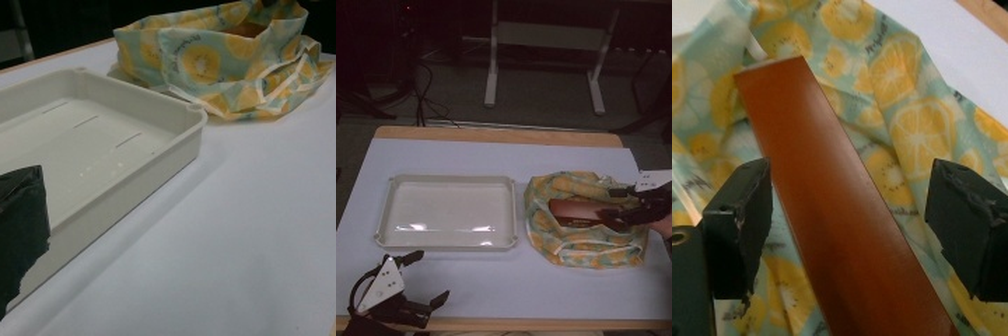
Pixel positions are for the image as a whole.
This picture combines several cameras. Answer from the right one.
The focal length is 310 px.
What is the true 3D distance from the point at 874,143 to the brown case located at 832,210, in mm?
95 millimeters

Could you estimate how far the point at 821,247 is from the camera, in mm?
140 millimeters

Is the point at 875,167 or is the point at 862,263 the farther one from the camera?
the point at 875,167

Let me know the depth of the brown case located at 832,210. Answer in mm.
149 millimeters

